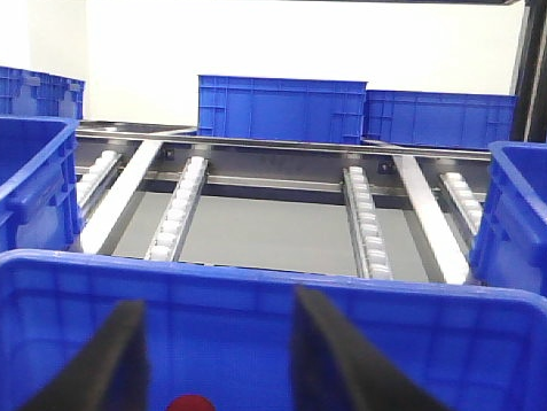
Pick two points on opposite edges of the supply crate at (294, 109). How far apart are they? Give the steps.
Physical span ≈ 39.0 cm
Edge pixels: (199, 105), (362, 113)
Apparent span = √((362 - 199)² + (113 - 105)²) = 163 px
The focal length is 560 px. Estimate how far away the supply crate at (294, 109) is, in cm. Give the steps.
Depth = focal length × physical span / apparent span = 560 × 39.0 / 163 = 134.0 cm
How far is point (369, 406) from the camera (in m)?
0.07
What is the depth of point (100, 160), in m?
1.03
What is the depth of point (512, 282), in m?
0.60
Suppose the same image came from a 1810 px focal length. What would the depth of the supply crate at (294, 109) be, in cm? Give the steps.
Depth = focal length × physical span / apparent span = 1810 × 39.0 / 163 = 433.1 cm
